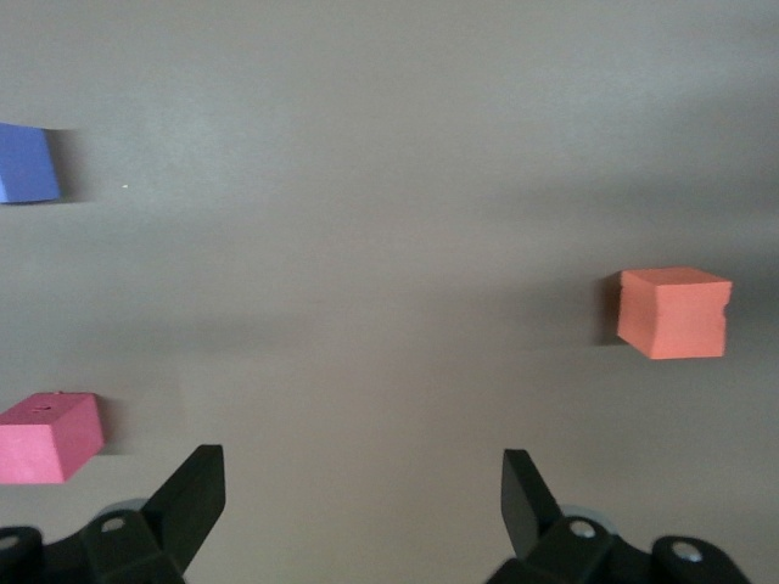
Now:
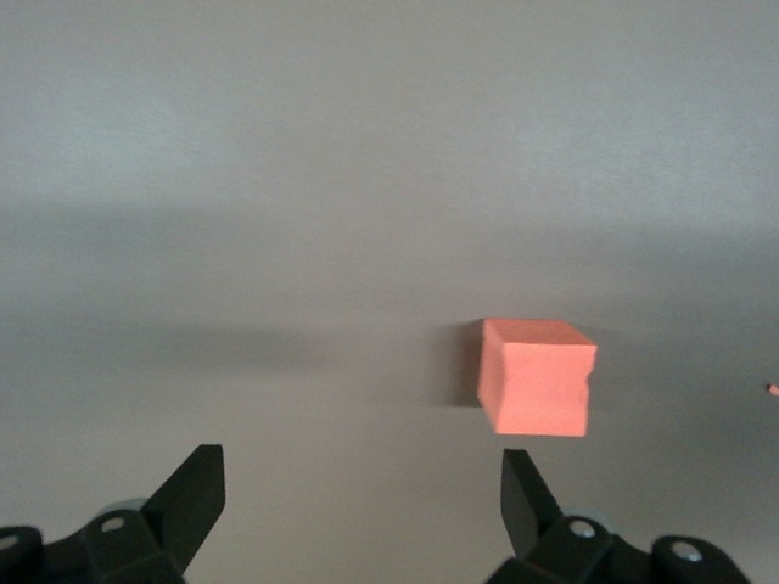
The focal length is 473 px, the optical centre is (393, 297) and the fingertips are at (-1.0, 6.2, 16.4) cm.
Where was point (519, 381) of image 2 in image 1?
[666, 316]
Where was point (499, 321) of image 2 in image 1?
[636, 271]
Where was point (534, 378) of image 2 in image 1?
[678, 313]
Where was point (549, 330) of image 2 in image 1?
[683, 274]
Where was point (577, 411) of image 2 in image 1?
[717, 337]
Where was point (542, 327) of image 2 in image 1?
[676, 273]
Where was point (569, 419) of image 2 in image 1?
[709, 344]
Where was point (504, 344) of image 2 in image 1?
[654, 288]
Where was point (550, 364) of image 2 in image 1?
[691, 300]
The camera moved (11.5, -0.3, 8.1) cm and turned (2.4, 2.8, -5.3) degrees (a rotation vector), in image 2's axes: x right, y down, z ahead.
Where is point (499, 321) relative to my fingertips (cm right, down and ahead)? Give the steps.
Same point in image 1: (636, 271)
Lens distortion: small
Corrected for the turn = (636, 271) rotated by (-2.4, -2.8, 5.3) degrees = (608, 312)
Parallax in x = 608 - 499 = 109 px
Pixels from centre = 608 - 393 = 215 px
Depth = (focal length * move right - pixels from centre * move ahead) / parallax = (473 * 11.5 - 215 * 8.1) / 109 = (5439.5 - 1741.5) / 109 = 3698 / 109 = 33.9 cm
Right of the camera = (x - centre x) * depth / focal length = (499 - 393) * 33.9 / 473 = 7.6 cm
Down from the camera = (y - centre y) * depth / focal length = (321 - 297) * 33.9 / 473 = 1.7 cm
Offset = (right, down, depth) - fingertips = (7.6, 1.7, 33.9) - (-1.0, 6.2, 16.4) = (8.6, -4.5, 17.5) cm
Is that point where the fingertips would close? no
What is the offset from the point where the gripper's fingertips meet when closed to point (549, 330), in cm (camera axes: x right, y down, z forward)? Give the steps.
Same point in image 1: (683, 274)
Lens distortion: small
Corrected for the turn = (683, 274) rotated by (-2.4, -2.8, 5.3) degrees = (652, 319)
Parallax in x = 652 - 549 = 103 px
Pixels from centre = 652 - 393 = 259 px
Depth = (focal length * move right - pixels from centre * move ahead) / parallax = (473 * 11.5 - 259 * 8.1) / 103 = (5439.5 - 2097.9) / 103 = 3341.6 / 103 = 32.4 cm
Right of the camera = (x - centre x) * depth / focal length = (549 - 393) * 32.4 / 473 = 10.7 cm
Down from the camera = (y - centre y) * depth / focal length = (330 - 297) * 32.4 / 473 = 2.3 cm
Offset = (right, down, depth) - fingertips = (10.7, 2.3, 32.4) - (-1.0, 6.2, 16.4) = (11.7, -3.9, 16.0) cm
Is that point where the fingertips would close? no
